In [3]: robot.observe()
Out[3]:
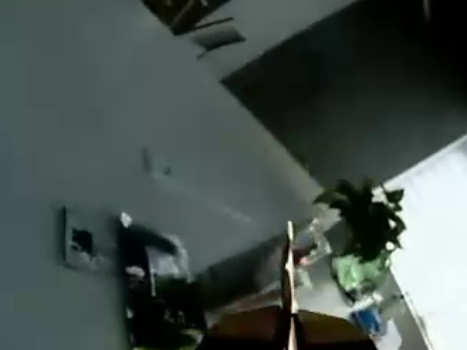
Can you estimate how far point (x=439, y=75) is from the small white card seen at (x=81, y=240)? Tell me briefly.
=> Looks like 327 centimetres.
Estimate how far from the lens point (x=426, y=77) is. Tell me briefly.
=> 249 centimetres.
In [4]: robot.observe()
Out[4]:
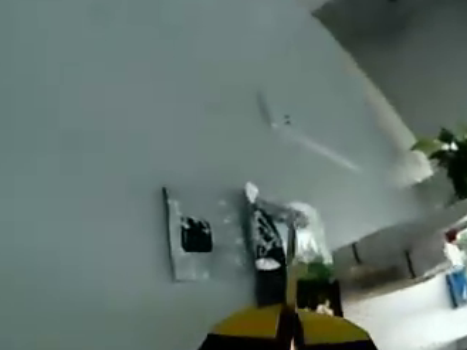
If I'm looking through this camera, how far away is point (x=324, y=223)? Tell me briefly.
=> 32 centimetres.
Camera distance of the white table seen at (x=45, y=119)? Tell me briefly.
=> Looks like 15 centimetres.
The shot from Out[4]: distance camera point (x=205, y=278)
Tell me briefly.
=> It's 18 centimetres away.
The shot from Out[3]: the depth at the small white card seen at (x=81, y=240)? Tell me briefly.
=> Depth: 26 centimetres.
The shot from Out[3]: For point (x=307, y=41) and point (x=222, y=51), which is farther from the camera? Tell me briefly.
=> Point (x=307, y=41) is further away.
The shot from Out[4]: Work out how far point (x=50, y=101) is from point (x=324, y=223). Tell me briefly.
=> Around 29 centimetres, point to point.
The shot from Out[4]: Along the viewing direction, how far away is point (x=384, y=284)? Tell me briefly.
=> About 24 centimetres from the camera.
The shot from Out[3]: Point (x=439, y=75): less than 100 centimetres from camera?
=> No.
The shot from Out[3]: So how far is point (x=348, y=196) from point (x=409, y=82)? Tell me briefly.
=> My estimate is 221 centimetres.
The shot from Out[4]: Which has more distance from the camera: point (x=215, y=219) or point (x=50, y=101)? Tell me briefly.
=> It's point (x=215, y=219).
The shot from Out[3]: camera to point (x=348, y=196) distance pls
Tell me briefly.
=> 111 centimetres from the camera.
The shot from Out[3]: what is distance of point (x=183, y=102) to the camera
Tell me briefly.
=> It's about 67 centimetres away.
